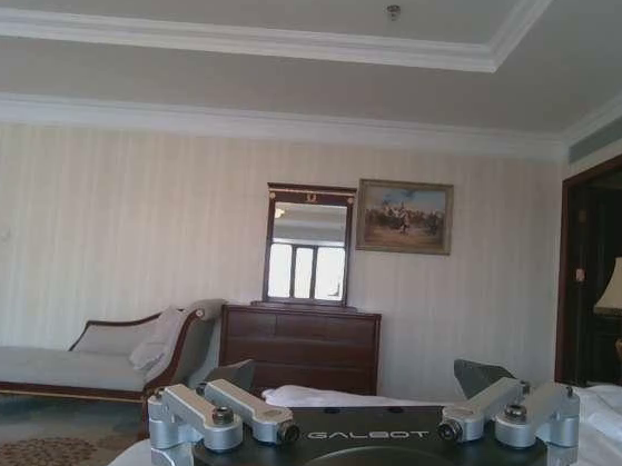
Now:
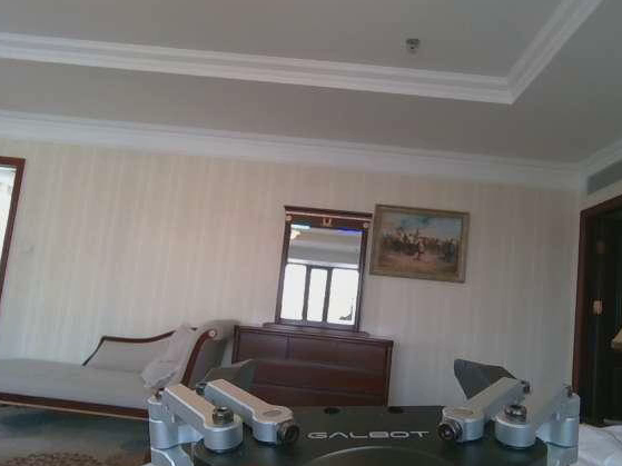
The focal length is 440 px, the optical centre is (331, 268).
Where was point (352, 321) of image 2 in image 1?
[339, 297]
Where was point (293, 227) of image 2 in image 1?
[277, 205]
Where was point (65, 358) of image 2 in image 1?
[50, 344]
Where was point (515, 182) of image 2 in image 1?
[498, 153]
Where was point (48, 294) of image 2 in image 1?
[29, 280]
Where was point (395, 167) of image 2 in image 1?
[378, 141]
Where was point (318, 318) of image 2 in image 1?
[306, 295]
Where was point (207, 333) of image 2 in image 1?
[194, 313]
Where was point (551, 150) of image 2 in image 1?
[533, 120]
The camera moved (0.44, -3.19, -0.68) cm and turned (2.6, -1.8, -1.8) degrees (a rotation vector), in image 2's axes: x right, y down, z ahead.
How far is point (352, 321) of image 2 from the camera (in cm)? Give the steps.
Same point in image 1: (339, 297)
Lens distortion: small
With the camera's turn undone = (339, 297) rotated by (-2.6, 1.8, 1.8) degrees = (352, 318)
Disparity in y = 318 - 321 = -3 px, too small to triangulate
Estimated depth ≈ 364.7 cm
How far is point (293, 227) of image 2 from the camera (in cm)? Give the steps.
Same point in image 1: (277, 205)
Lens distortion: small
With the camera's turn undone = (277, 205) rotated by (-2.6, 1.8, 1.8) degrees = (293, 224)
Disparity in y = 224 - 227 = -3 px, too small to triangulate
Estimated depth ≈ 372.2 cm
